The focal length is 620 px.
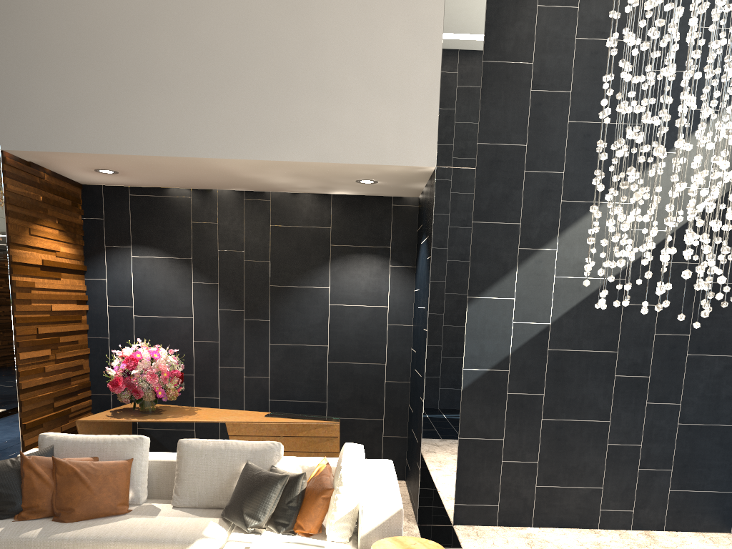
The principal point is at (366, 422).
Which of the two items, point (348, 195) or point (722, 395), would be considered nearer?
point (722, 395)

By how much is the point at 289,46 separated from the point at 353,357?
106 inches

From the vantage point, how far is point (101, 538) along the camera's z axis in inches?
138

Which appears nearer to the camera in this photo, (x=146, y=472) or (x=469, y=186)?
(x=146, y=472)

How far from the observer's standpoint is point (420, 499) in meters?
5.07

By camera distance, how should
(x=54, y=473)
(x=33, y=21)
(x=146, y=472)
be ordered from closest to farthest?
(x=54, y=473) → (x=146, y=472) → (x=33, y=21)

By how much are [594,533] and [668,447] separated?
92 centimetres

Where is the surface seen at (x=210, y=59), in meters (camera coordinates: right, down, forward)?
(-1.12, -2.61, 4.43)

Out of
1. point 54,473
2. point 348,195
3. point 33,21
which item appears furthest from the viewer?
point 348,195

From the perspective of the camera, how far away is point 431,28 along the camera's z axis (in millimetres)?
4415

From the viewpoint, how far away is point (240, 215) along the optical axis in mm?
5869

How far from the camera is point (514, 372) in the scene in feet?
16.0

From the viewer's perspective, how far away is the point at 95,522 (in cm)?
371

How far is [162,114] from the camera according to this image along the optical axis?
4.50m

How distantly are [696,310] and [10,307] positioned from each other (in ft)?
17.4

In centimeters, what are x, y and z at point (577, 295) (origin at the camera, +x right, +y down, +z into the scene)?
(164, -98, 477)

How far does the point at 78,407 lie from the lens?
5.90m

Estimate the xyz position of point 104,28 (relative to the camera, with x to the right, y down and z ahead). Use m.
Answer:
(-1.87, -2.80, 4.39)

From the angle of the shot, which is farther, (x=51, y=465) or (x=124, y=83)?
(x=124, y=83)

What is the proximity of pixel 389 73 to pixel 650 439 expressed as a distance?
346 cm

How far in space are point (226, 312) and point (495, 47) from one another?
10.6 ft

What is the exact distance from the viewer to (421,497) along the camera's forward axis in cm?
506

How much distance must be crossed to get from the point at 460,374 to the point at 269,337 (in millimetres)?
2143
